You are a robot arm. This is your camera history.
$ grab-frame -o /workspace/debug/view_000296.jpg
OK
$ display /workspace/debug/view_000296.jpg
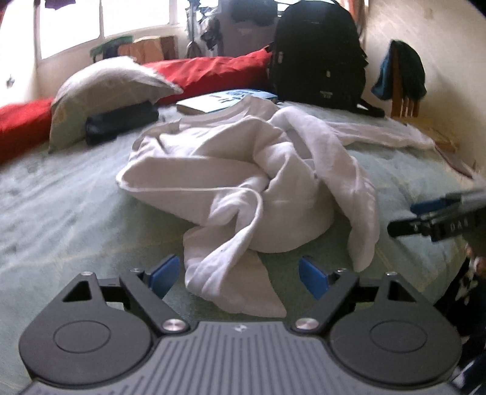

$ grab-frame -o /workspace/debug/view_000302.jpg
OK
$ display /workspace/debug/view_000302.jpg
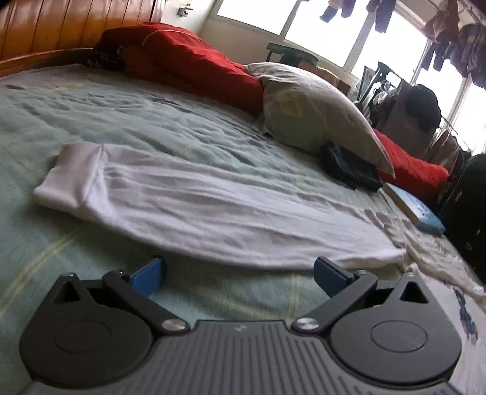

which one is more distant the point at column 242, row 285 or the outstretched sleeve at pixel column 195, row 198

The outstretched sleeve at pixel column 195, row 198.

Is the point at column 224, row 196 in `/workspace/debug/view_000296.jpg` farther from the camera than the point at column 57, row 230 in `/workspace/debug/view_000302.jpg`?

Yes.

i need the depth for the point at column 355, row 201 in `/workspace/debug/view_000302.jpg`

0.402 m.

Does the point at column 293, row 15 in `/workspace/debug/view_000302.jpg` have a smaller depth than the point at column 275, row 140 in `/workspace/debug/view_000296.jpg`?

No.

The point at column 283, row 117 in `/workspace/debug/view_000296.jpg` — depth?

0.237 m.

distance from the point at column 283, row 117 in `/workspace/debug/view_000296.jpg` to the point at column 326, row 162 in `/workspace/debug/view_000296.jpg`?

0.098 m.

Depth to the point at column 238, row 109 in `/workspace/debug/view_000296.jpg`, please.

0.446 m.

